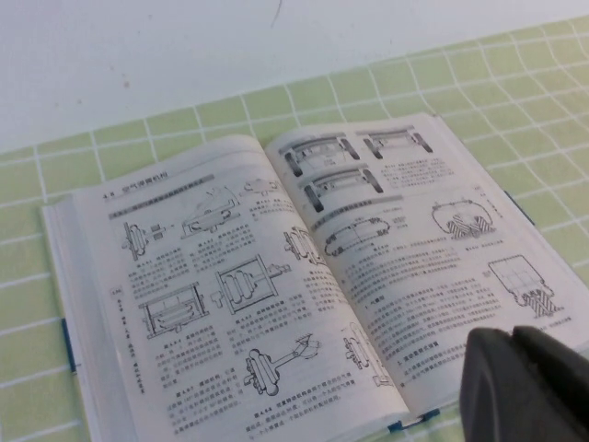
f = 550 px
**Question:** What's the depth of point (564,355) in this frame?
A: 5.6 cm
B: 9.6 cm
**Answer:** B

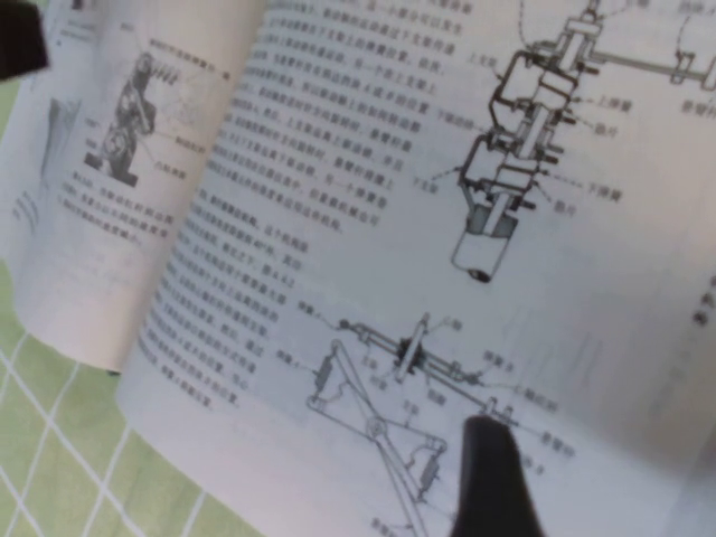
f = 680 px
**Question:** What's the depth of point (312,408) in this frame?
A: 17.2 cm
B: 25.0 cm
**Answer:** A

